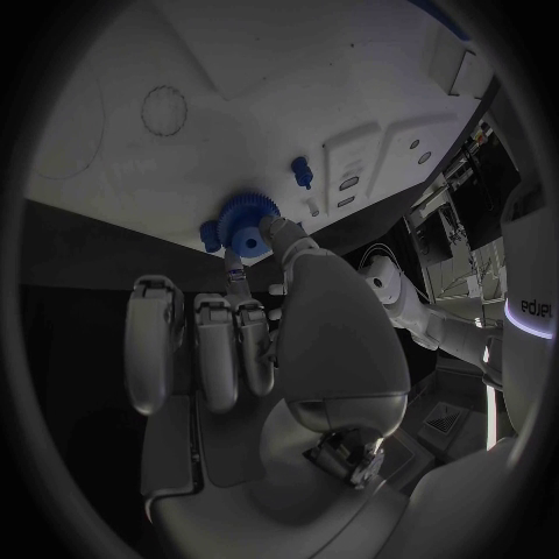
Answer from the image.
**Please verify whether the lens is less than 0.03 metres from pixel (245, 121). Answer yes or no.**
no

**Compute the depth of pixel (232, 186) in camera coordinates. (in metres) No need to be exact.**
0.11 metres

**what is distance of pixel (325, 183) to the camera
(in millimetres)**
146 millimetres

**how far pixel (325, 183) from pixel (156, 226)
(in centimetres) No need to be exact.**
17 centimetres

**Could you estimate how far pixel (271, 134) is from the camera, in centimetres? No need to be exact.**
9 centimetres

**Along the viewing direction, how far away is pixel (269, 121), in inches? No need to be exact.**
3 inches

